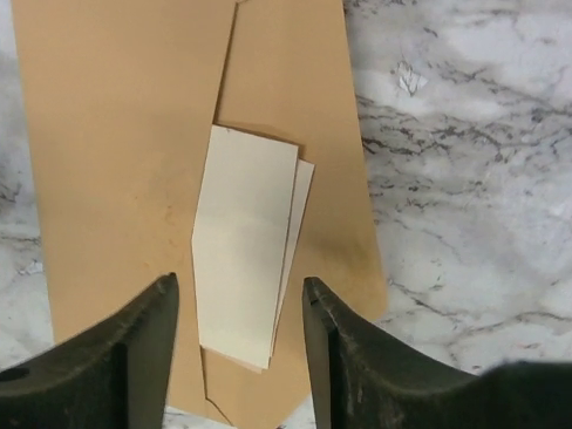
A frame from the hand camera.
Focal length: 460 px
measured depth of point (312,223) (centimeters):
18.7
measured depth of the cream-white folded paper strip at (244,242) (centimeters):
19.7
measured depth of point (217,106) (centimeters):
17.7
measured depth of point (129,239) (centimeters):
21.0
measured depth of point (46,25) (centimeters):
17.9
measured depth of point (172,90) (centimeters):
17.7
